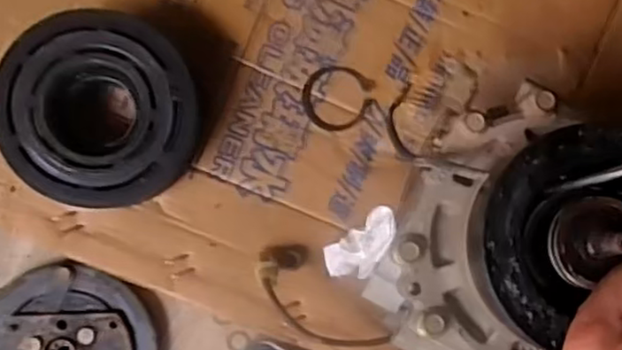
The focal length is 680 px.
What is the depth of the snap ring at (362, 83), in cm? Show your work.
Edges: (300, 100), (376, 100)
True size ≈ 4.5 cm
Apparent size = 376 − 300 = 76 px
Distance from the camera = focal length × true size ÷ apparent size = 680 × 4.5 ÷ 76 = 40.3 cm
